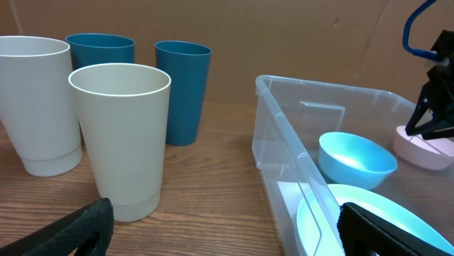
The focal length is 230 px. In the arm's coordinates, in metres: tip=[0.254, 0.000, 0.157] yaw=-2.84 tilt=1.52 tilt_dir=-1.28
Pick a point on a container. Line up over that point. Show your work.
Container: pixel (284, 142)
Spot straight below the gripper: below the picture
Error right in the picture ≈ 0.069 m
Error up in the picture ≈ 0.140 m
Picture right, in the arm's axes = (cos(yaw), sin(yaw)) = (cos(-2.84), sin(-2.84)) = (-0.955, -0.297)
Picture up, in the arm's axes = (-sin(yaw), cos(yaw)) = (0.297, -0.955)
Move = error right × picture right + error up × picture up = 0.069 × (-0.955, -0.297) + 0.140 × (0.297, -0.955) = (-0.024, -0.154) m
Goal = tip + move = (0.254, 0.000) + (-0.024, -0.154) = (0.230, -0.154) m
Length of the move = √((-0.024)² + (-0.154)²) = 0.156 m
Lined up to begin with (within 0.02 m)? 0.156 ≥ 0.02, so no
